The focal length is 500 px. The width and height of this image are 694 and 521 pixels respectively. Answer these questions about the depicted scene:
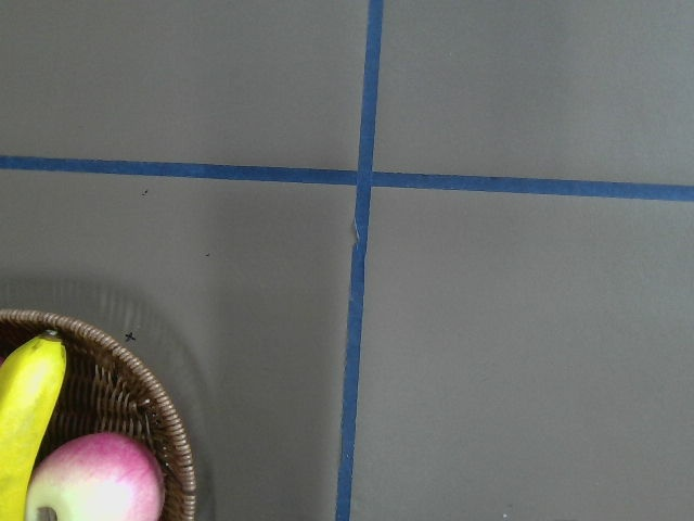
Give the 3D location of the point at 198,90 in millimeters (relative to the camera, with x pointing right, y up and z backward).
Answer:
(-107, 120, -358)

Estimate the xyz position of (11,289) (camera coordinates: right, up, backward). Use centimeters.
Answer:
(-25.5, -2.3, -37.8)

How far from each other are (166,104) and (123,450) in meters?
0.238

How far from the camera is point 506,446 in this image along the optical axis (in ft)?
1.123

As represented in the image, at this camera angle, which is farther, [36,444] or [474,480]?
[474,480]

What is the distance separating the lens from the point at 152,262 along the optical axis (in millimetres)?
365

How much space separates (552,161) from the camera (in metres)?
0.334

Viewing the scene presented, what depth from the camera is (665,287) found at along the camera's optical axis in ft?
1.078

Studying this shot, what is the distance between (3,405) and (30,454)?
3.4 cm

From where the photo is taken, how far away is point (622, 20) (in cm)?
32.6

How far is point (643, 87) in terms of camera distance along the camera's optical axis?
0.326 m

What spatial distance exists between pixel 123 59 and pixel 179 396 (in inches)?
9.79

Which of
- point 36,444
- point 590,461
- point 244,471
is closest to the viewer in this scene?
point 36,444

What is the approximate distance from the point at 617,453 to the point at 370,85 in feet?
0.981

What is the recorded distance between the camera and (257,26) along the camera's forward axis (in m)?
0.352

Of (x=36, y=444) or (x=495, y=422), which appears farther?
(x=495, y=422)

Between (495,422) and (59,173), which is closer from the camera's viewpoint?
(495,422)

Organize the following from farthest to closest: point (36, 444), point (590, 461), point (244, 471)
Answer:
point (244, 471)
point (590, 461)
point (36, 444)

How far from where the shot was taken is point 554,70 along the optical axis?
0.332 metres

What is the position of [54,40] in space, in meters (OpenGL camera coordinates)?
(-0.217, 0.161, -0.369)

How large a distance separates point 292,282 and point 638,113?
0.256 meters

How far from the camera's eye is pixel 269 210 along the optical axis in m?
0.355

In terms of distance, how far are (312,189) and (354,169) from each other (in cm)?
3.2
